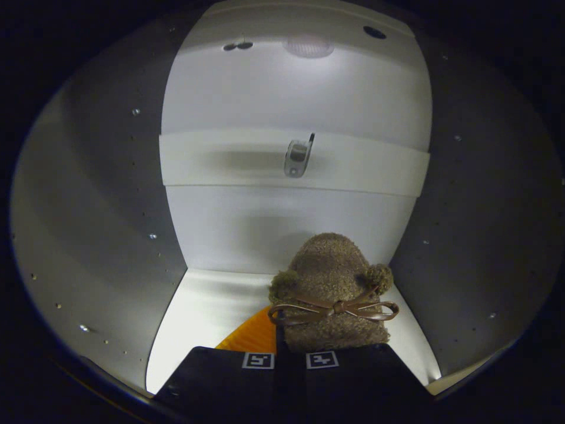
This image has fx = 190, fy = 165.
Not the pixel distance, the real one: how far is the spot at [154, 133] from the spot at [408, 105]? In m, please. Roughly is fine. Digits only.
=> 0.31
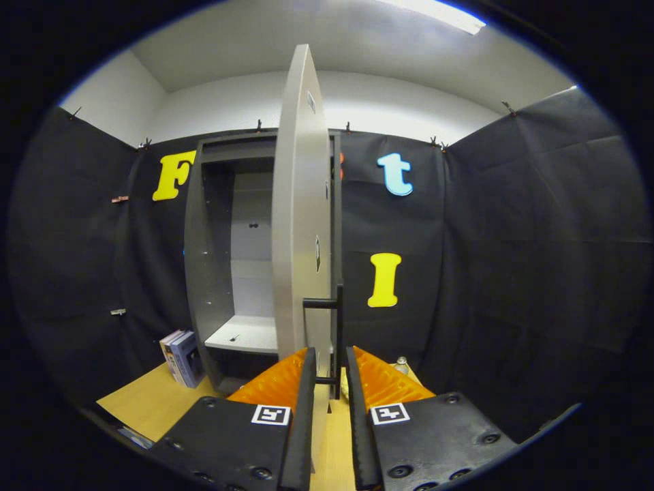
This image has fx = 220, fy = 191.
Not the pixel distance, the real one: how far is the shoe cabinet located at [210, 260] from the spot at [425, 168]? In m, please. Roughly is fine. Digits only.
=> 1.14
